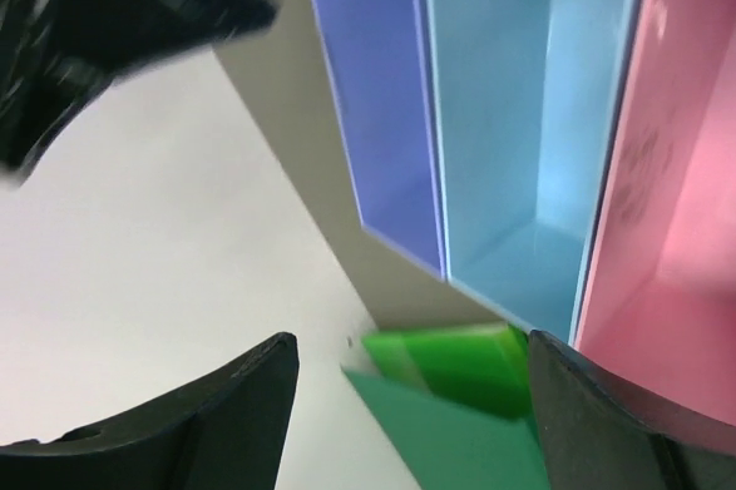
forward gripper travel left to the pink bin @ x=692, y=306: 60 mm
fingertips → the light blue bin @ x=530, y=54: 145 mm
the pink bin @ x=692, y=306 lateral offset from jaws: 134 mm to the right
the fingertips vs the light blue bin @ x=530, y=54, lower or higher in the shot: lower
